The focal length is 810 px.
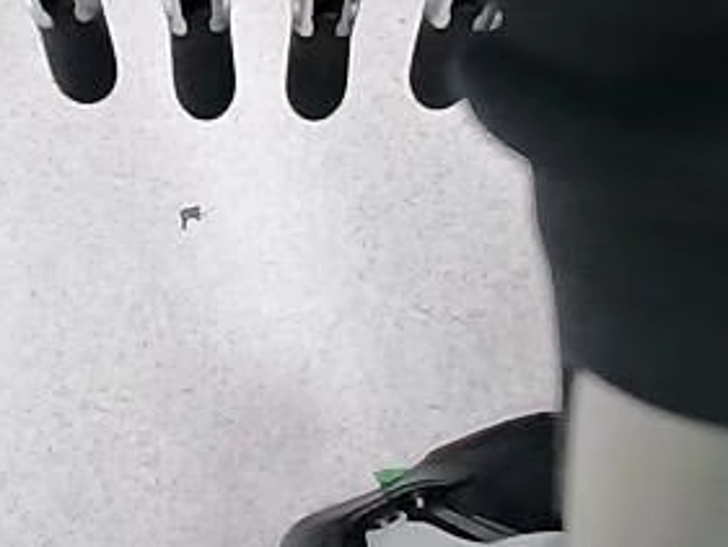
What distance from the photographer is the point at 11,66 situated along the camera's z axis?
52.0cm

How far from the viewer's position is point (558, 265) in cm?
7.6

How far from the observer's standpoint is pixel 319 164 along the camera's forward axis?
1.719ft

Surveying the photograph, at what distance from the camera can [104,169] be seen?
50.9 cm

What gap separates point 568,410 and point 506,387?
406 mm

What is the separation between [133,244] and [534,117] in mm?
457

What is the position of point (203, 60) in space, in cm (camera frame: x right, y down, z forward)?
(-3.8, -5.0, 19.3)

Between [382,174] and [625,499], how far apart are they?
1.471 feet

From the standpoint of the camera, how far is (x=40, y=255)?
0.49m

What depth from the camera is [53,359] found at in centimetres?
47.0

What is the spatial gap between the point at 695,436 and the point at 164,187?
466 mm

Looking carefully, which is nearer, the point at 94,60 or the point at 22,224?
the point at 94,60

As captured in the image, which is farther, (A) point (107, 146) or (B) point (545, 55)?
(A) point (107, 146)

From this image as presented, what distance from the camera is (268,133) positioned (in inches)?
20.79

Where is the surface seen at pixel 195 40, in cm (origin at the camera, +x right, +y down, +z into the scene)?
(-3.9, -5.3, 18.8)

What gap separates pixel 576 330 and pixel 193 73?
14.2cm

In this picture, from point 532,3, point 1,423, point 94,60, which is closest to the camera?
point 532,3

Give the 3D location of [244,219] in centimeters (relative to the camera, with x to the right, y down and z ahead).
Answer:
(-7.5, -3.4, 50.8)

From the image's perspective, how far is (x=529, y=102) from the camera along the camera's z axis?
0.07m

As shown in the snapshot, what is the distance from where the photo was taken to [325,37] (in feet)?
0.61

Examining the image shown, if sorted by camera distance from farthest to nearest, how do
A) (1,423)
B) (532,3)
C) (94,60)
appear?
1. (1,423)
2. (94,60)
3. (532,3)

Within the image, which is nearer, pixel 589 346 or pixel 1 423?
pixel 589 346
